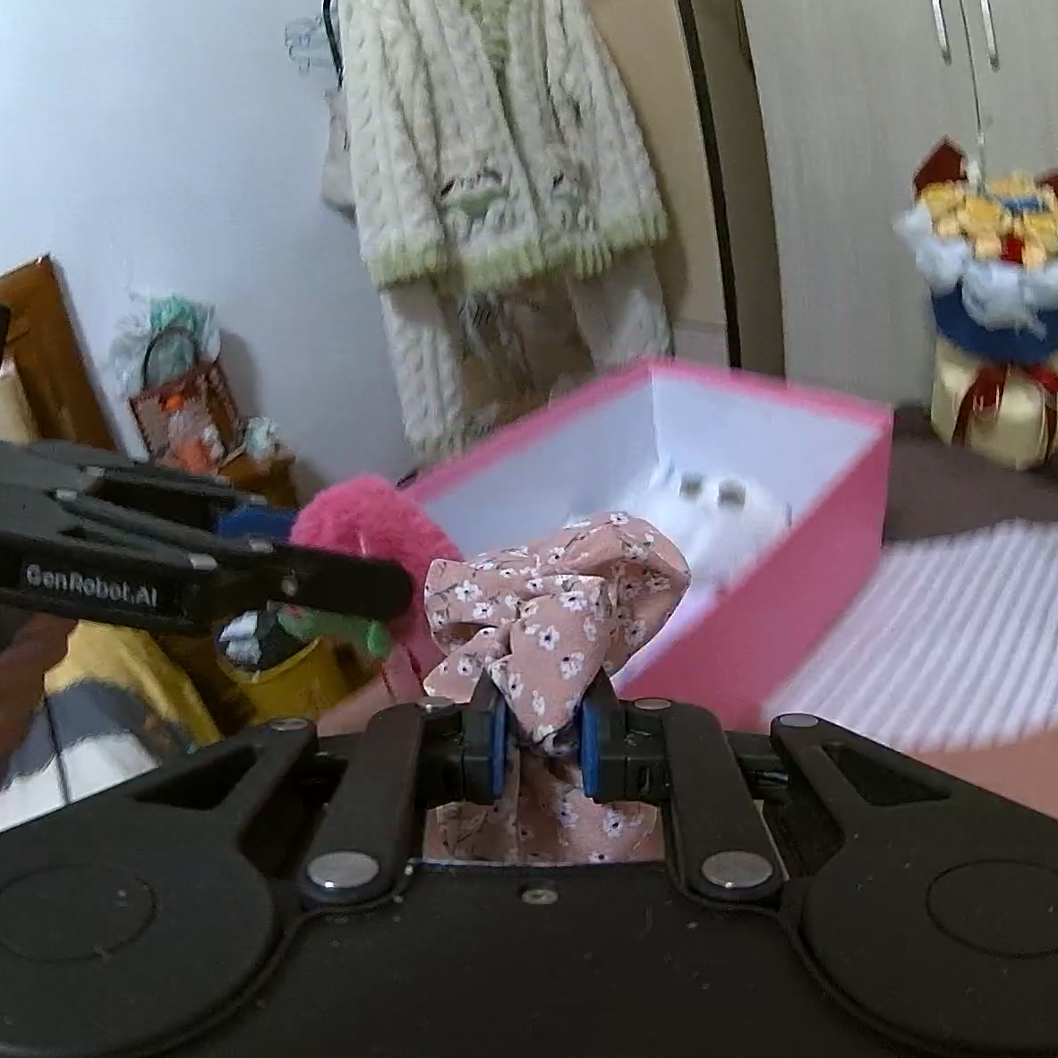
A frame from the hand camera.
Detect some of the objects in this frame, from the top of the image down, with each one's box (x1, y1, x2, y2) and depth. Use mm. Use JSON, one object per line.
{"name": "brown handbag", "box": [129, 325, 242, 472], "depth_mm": 1249}
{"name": "pink box", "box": [408, 362, 892, 729], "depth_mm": 418}
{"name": "yellow bucket", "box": [227, 638, 352, 723], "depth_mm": 1200}

